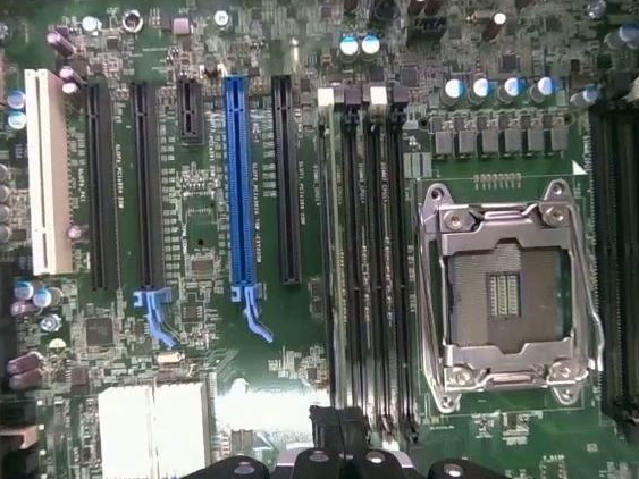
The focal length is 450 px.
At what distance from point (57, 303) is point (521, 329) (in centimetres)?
20.7

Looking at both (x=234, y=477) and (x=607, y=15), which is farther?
(x=607, y=15)

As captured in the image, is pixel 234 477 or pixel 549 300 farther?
pixel 549 300

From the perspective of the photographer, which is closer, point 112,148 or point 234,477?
point 234,477

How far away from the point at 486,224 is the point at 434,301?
0.041m

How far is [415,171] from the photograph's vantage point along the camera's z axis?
0.663ft

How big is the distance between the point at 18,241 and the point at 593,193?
26.0 centimetres

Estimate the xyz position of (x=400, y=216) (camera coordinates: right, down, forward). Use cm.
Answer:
(3.6, -1.0, 20.0)

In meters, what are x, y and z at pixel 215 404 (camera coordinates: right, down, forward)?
(-0.047, 0.074, 0.196)

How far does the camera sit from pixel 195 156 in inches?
7.88

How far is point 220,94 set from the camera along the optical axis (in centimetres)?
20.2

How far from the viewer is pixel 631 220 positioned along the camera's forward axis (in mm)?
203

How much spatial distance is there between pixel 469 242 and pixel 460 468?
119 millimetres

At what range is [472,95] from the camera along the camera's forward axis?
200mm

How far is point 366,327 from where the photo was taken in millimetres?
198

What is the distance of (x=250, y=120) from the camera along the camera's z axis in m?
0.201

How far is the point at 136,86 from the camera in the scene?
19.3 centimetres

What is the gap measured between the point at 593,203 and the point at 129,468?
238 millimetres

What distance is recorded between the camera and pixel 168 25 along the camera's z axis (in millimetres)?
201

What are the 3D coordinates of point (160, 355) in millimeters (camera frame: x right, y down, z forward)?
(-70, 52, 195)

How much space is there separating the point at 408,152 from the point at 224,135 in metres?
0.083
